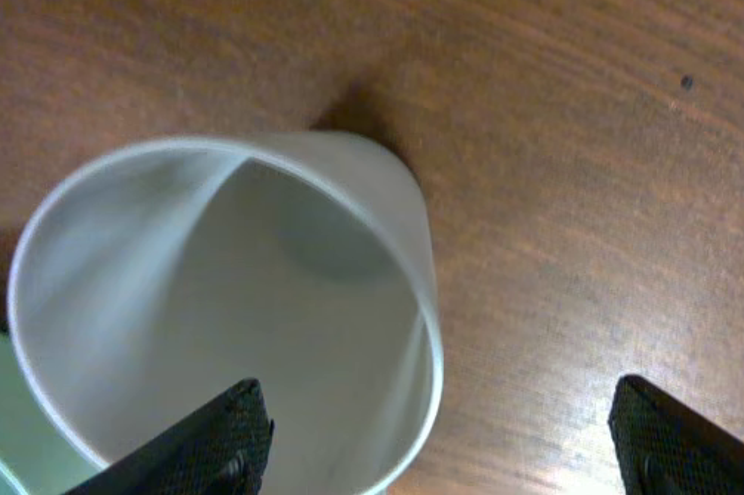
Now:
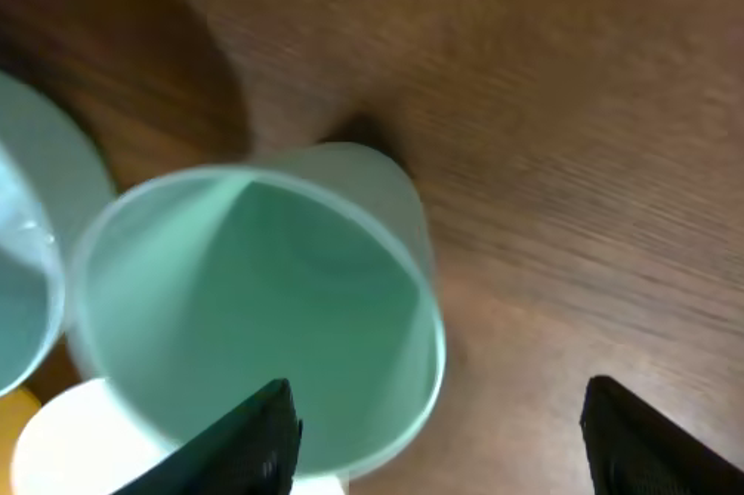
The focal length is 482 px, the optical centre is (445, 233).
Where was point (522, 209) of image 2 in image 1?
[470, 442]
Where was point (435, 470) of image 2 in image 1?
out of view
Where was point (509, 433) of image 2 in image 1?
out of view
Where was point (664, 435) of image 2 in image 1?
on the gripper
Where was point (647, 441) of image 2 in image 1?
on the gripper
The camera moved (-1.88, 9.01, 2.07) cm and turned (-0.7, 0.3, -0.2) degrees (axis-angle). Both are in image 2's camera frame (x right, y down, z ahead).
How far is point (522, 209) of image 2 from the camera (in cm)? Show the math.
In image 1: (470, 442)
Lens distortion: small
Without the rotation = (470, 442) rotated by (0.7, -0.3, 0.2) degrees = (467, 435)
Disparity in y = 435 - 209 = 226 px
Pixels from centre = 435 - 233 = 202 px
Depth = (focal length · move down - pixels from centre · move ahead) / disparity = (482 · 9.01 - 202 · 2.07) / 226 = (4342.82 - 418.14) / 226 = 3924.68 / 226 = 17.4 cm
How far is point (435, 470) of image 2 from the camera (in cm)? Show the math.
In image 1: out of view, so can't triangulate
Estimated depth ≈ 21.6 cm
